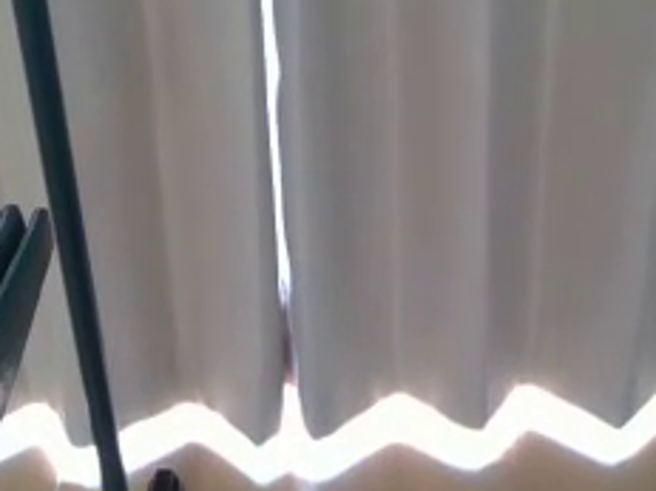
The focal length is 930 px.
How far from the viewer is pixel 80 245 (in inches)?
27.20

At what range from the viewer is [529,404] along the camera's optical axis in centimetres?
114.0

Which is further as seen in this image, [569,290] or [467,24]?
[569,290]

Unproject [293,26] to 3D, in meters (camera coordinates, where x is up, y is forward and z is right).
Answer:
(0.206, 0.879, -0.033)

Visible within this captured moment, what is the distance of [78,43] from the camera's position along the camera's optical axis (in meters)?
0.90

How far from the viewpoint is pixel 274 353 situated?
1073 millimetres

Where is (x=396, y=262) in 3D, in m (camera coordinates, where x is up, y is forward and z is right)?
(-0.018, 1.040, 0.074)

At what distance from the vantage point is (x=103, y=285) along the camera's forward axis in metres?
1.04

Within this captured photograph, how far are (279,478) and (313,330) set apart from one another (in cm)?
18.9

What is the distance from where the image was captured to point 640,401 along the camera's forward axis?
111.5cm

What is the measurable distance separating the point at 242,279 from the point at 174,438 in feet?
0.83

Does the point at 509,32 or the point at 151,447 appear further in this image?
the point at 151,447

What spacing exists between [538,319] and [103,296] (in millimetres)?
496

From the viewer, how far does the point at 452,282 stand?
40.47 inches

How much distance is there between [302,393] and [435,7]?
46.9cm

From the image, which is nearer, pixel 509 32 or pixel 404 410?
pixel 509 32

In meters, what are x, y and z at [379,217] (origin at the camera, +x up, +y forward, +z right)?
(0.032, 1.010, 0.053)

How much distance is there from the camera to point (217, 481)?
1093 millimetres

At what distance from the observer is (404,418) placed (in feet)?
3.73

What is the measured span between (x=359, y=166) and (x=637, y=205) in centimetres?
29.0

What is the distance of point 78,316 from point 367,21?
401 mm
